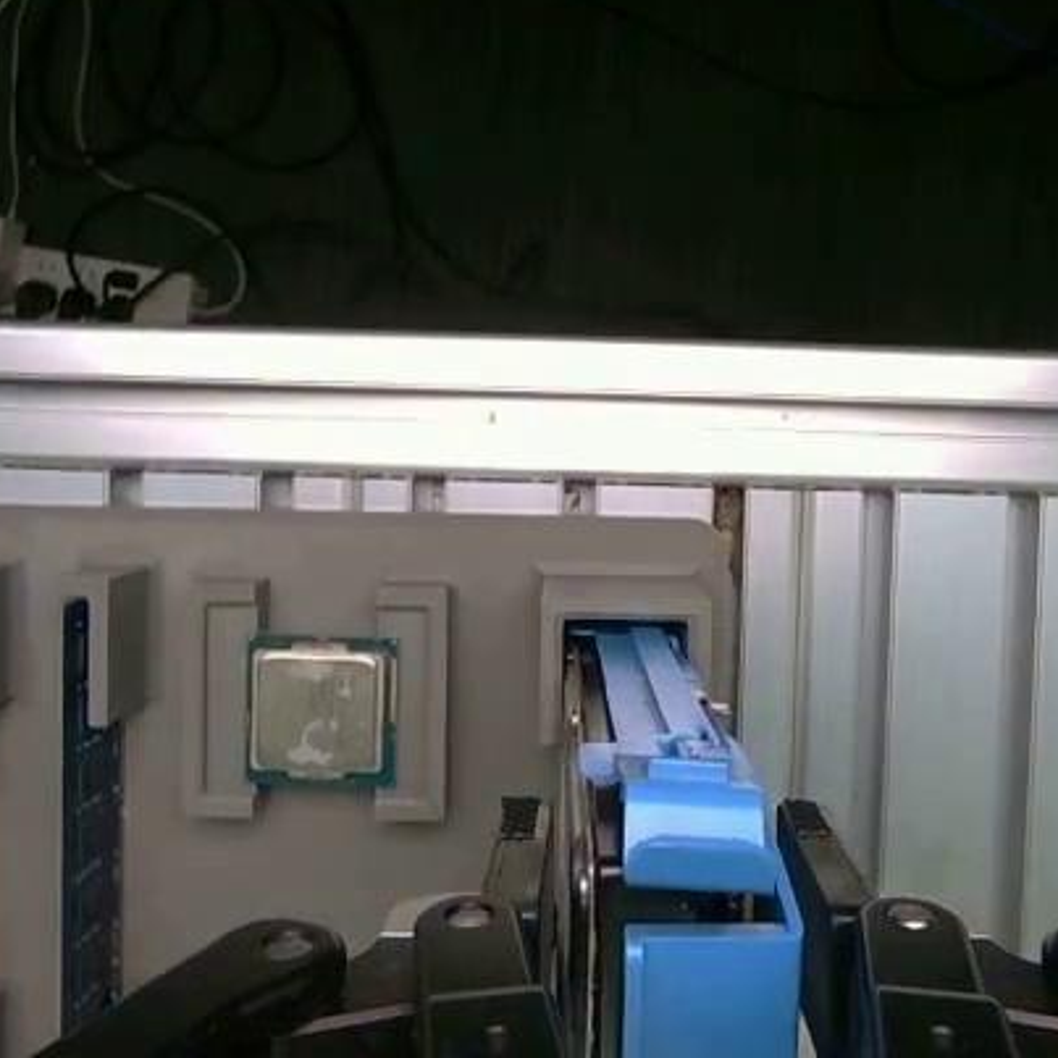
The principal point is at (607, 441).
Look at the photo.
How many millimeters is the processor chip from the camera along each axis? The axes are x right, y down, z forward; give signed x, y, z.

(-70, 67, 253)

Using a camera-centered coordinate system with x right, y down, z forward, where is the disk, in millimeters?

(8, 47, 131)

